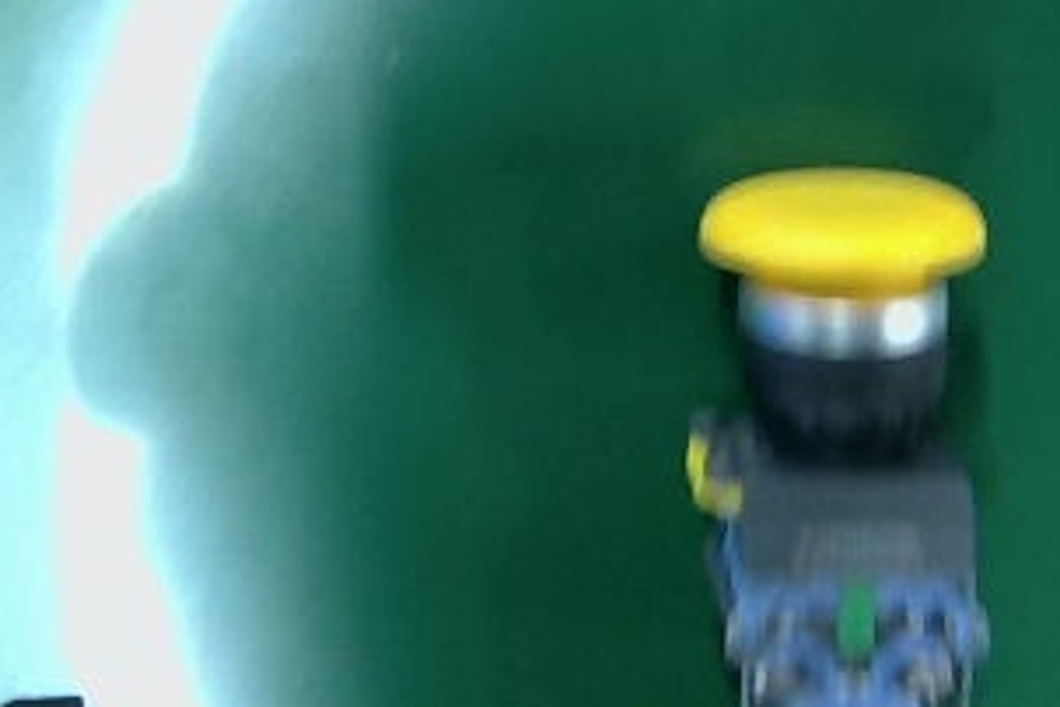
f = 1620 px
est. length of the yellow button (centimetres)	4.2
